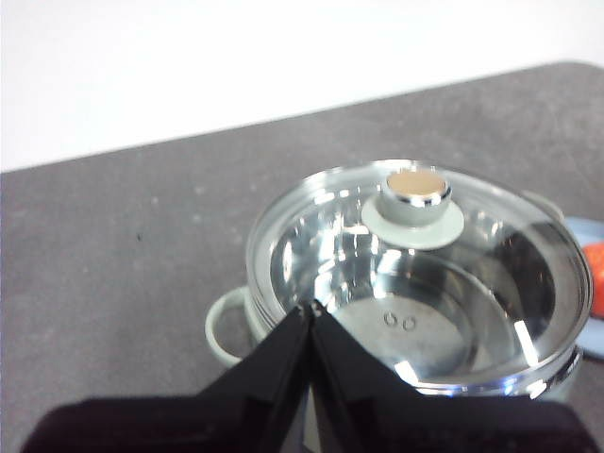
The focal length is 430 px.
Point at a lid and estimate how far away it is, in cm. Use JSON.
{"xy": [454, 277], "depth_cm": 39.5}
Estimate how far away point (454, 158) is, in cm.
68.5
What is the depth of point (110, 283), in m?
0.499
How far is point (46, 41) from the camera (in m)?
0.636
